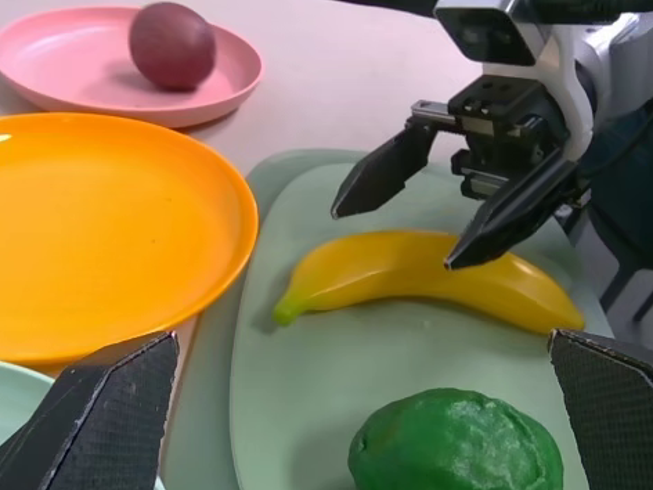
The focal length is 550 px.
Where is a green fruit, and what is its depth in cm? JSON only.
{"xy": [458, 471], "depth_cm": 16.4}
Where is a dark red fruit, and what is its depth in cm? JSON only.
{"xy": [172, 42], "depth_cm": 38.9}
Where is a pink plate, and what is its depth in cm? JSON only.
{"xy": [64, 57], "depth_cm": 42.3}
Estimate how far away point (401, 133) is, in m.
0.298
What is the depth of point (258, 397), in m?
0.226
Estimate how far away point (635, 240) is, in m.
0.906
